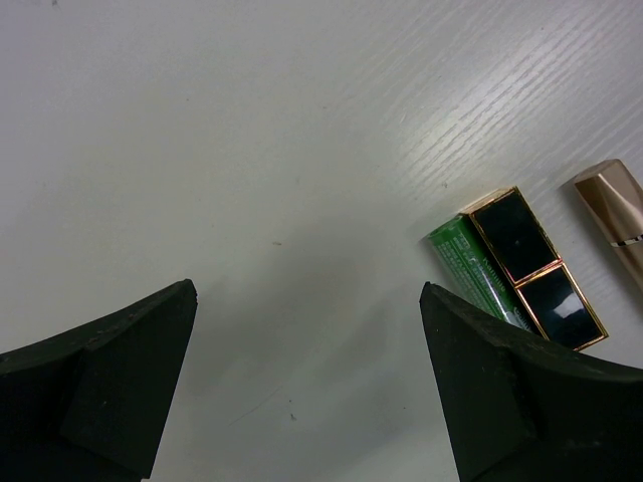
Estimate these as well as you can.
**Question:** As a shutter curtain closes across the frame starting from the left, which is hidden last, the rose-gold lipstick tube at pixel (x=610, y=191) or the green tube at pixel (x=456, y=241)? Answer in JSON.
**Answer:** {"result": "the rose-gold lipstick tube"}

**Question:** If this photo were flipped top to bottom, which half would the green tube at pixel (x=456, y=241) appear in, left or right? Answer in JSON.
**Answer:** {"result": "right"}

